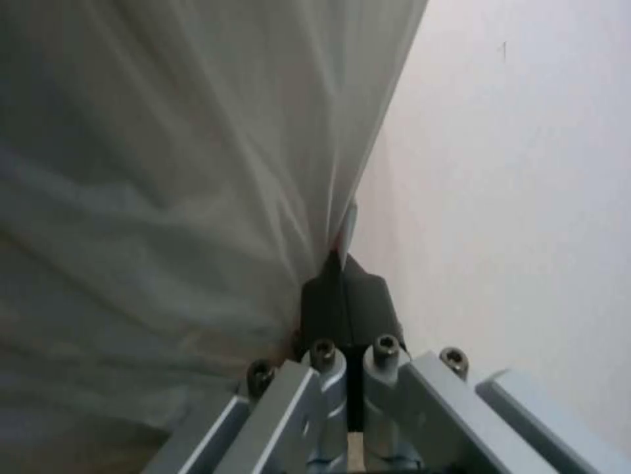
depth to pixel (426, 241) (cm): 56.6
depth reading for pixel (459, 176) (cm): 53.2
measured depth of pixel (394, 216) (cm): 57.6
measured distance pixel (459, 176) to pixel (394, 216) (cm): 11.8
est. distance pixel (562, 201) to pixel (562, 285) (cm): 10.2
